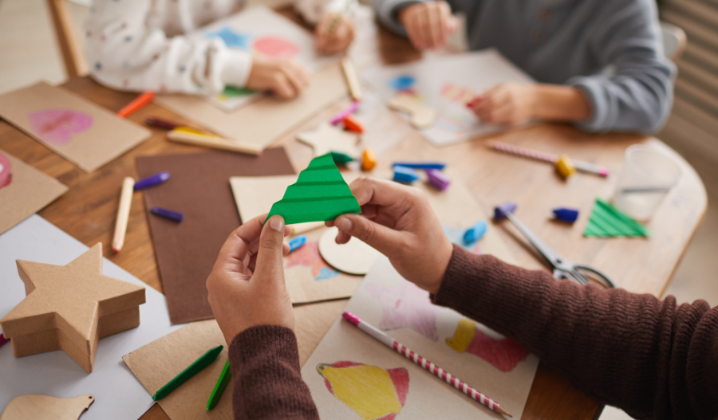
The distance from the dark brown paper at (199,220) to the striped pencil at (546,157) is 49.1 centimetres.
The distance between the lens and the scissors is 66.0 centimetres.
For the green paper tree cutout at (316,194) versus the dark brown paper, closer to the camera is the green paper tree cutout.
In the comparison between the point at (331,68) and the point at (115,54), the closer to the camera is the point at (115,54).
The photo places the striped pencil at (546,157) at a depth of 81.1 centimetres.
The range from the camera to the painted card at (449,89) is 91.4 centimetres.
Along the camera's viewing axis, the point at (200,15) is 96.8 centimetres out.
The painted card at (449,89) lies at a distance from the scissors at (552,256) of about 36.5 centimetres.
